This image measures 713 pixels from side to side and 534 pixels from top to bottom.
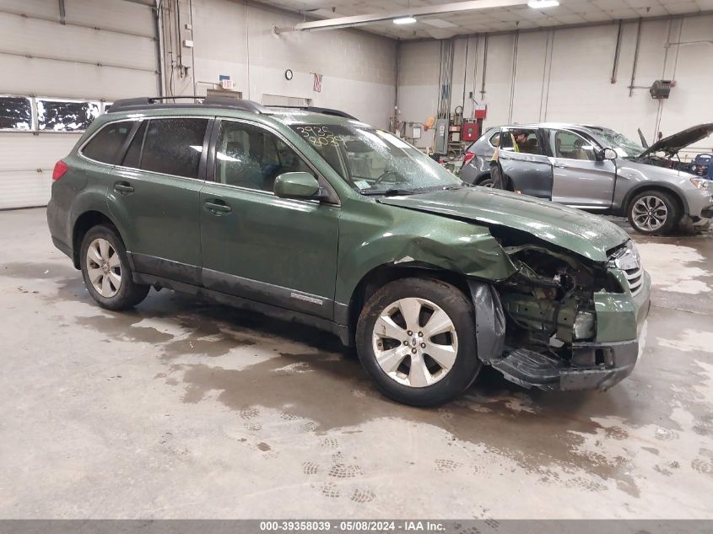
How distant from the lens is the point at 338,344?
3.86 metres

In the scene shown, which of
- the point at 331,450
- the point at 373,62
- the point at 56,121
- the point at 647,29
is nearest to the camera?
the point at 331,450

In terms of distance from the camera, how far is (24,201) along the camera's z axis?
10242 mm

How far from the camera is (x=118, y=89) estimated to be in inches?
433

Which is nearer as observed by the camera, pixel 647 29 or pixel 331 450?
pixel 331 450

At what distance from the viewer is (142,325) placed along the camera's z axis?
4129 millimetres

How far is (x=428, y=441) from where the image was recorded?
263cm

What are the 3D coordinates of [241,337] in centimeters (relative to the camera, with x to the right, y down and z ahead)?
(-84, 52, 393)

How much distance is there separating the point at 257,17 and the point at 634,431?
13280 mm

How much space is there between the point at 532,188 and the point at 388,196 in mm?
6346

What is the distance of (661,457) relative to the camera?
8.41 ft

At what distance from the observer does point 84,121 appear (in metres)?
10.7

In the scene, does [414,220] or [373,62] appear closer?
[414,220]

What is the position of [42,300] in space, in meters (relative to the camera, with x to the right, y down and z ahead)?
(-2.77, 0.30, 4.73)

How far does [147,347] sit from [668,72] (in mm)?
14612

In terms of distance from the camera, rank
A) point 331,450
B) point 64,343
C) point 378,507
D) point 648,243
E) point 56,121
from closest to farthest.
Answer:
point 378,507, point 331,450, point 64,343, point 648,243, point 56,121

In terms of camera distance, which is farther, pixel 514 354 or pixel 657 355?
pixel 657 355

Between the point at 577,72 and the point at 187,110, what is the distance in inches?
545

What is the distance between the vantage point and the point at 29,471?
233 cm

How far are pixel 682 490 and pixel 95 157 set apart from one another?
14.5 ft

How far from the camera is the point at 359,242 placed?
2992 mm

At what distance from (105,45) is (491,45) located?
1086cm

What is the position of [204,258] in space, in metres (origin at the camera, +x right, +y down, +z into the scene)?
(-1.04, -0.06, 3.65)
